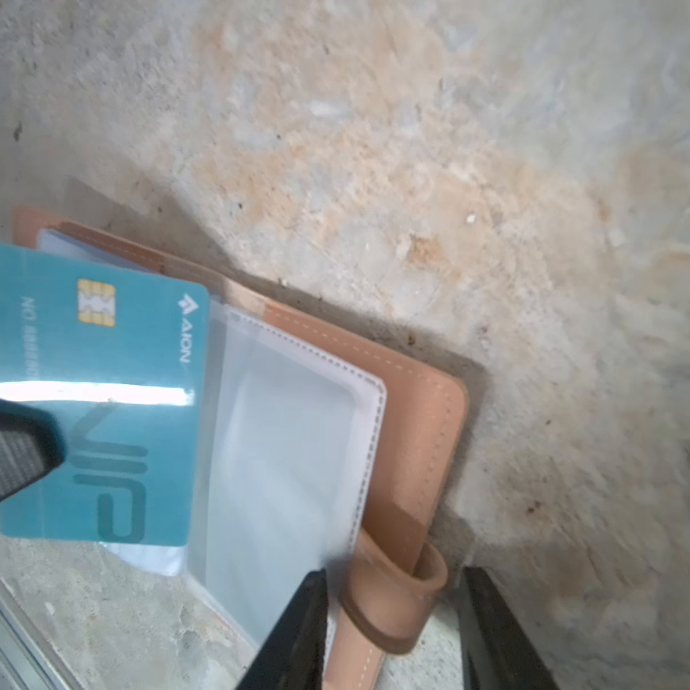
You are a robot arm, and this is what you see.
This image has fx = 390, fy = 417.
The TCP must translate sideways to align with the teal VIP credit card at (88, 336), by three inches to the left.
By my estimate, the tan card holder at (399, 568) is four inches from the camera.
